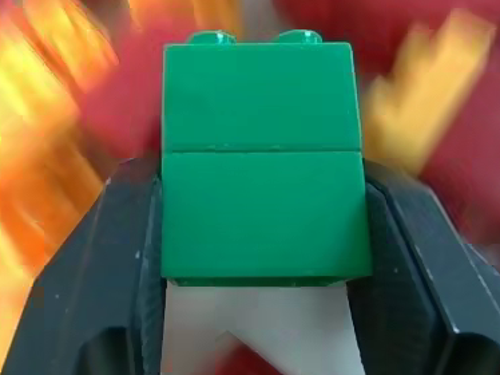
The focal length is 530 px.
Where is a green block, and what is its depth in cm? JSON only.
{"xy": [282, 95], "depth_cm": 8.4}
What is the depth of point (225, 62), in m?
0.09
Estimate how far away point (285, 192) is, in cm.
7.9
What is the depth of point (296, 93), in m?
0.08
